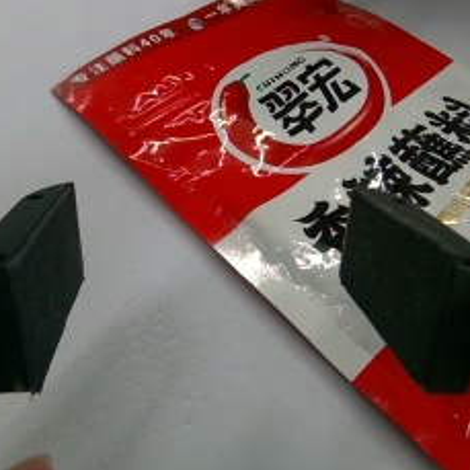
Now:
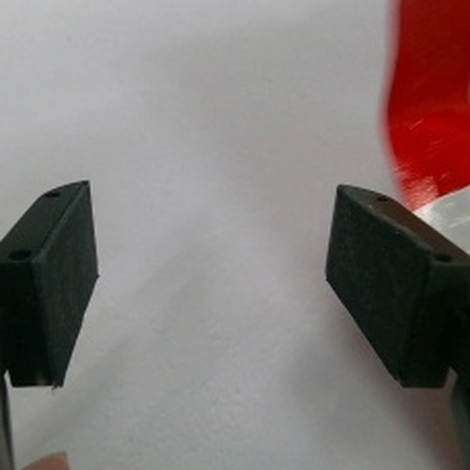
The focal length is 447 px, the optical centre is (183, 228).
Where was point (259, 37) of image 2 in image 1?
out of view
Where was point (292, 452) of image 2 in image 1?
[215, 370]
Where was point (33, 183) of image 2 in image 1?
out of view
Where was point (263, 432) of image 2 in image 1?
[186, 352]
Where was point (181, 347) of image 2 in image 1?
[106, 275]
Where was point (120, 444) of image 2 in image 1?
hidden
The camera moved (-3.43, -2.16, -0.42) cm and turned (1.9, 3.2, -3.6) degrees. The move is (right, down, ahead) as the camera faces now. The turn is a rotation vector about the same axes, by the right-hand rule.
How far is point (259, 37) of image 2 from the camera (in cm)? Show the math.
Match in image 1: out of view, so can't triangulate
Depth: about 25.3 cm
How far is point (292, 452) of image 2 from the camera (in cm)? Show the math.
Match in image 1: (215, 370)
Lens distortion: small
With the camera's turn undone = (215, 370) rotated by (-1.9, -3.2, 3.6) degrees = (181, 387)
Disparity in x = 181 - 292 = -111 px
Pixels from centre = 181 - 183 = -2 px
Depth = (focal length * move right - pixels from centre * move ahead) / disparity = (447 * (-3.43) - (-2) * (-0.42)) / (-111) = (-1533.21 - 0.84) / (-111) = -1534.05 / (-111) = 13.8 cm
